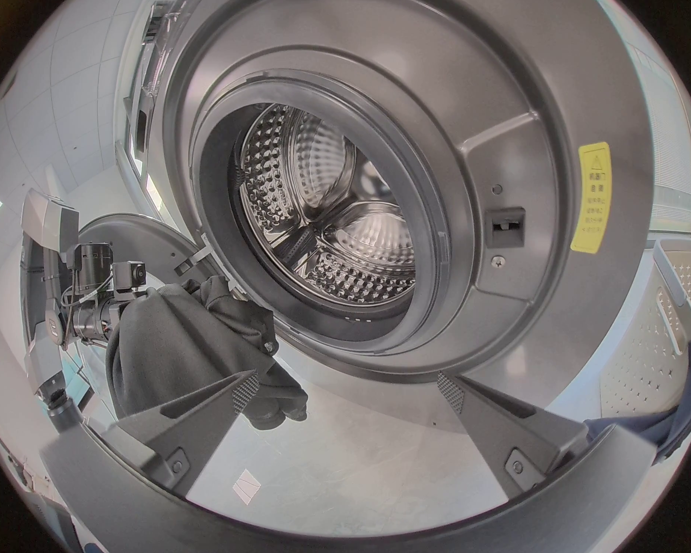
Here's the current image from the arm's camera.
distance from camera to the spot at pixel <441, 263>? 0.114m
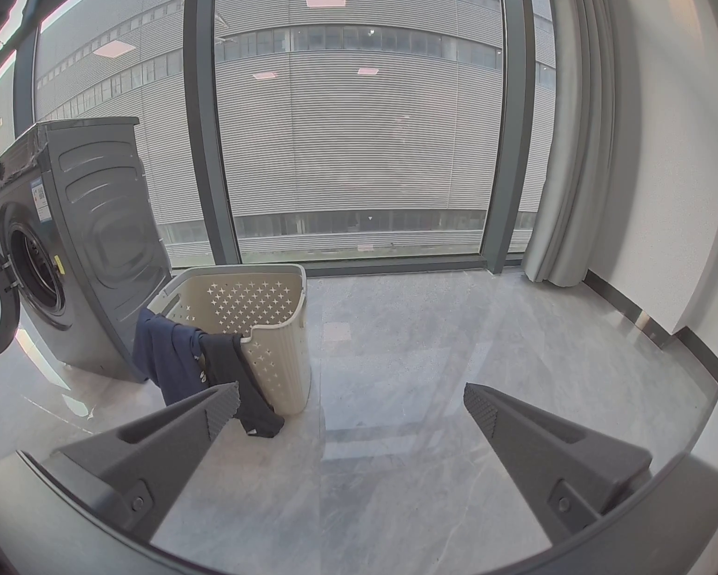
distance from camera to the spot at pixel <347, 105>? 0.909m
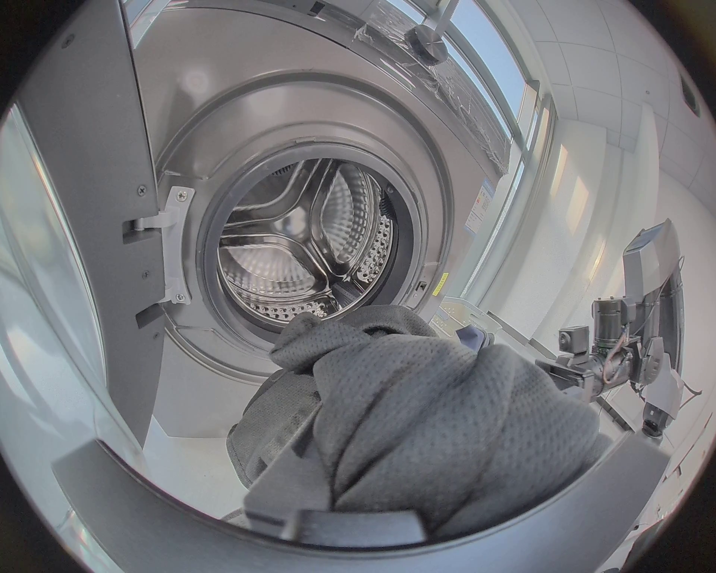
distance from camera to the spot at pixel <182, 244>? 0.153m
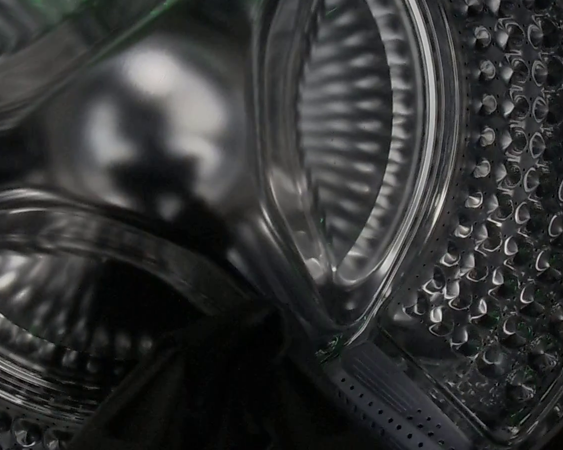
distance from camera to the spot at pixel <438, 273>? 0.233m
